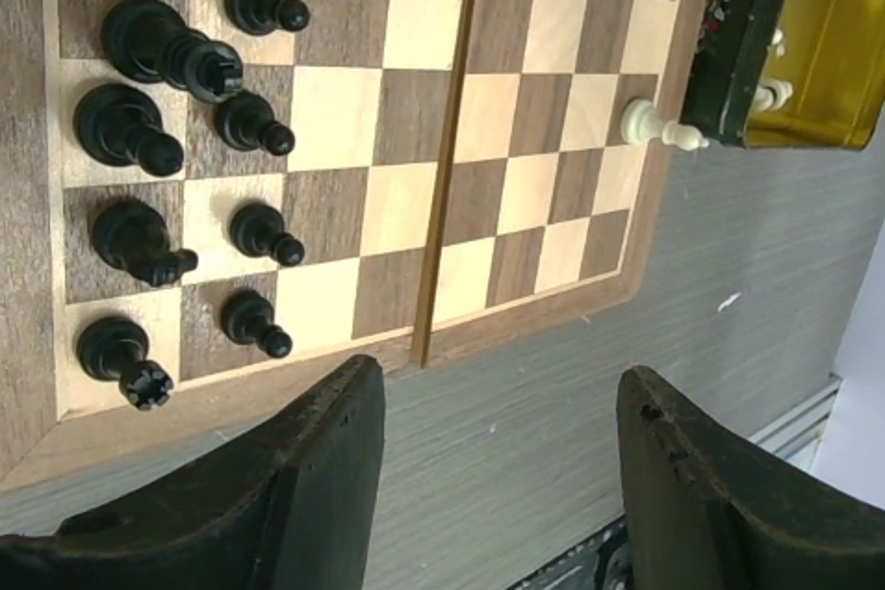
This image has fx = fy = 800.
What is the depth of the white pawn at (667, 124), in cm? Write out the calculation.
Actual size: about 2.9 cm
Edge pixels: (622, 120), (692, 127)
Size in pixels = sqrt((692 - 622)^2 + (127 - 120)^2) = 70 px
Depth = focal length * actual size / size in pixels = 800 * 2.9 / 70 = 33.1 cm
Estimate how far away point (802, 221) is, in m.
0.602
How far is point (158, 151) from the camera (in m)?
0.170
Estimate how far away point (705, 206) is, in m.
0.481
